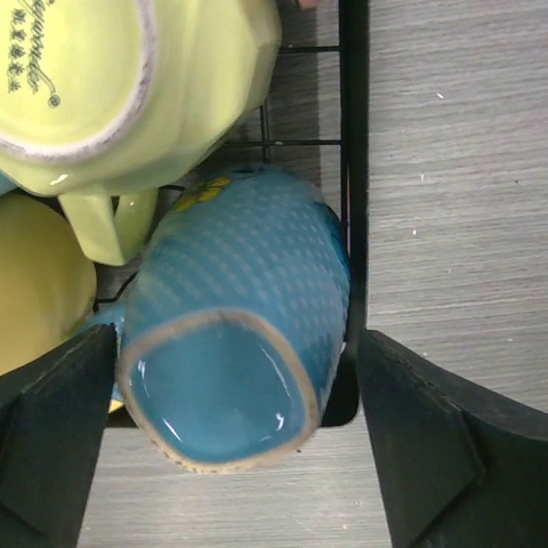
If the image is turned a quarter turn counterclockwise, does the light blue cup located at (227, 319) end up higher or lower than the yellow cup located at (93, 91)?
Higher.
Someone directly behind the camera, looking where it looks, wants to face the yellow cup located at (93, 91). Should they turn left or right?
Left.
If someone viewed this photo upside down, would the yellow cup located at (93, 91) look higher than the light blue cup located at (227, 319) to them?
No.
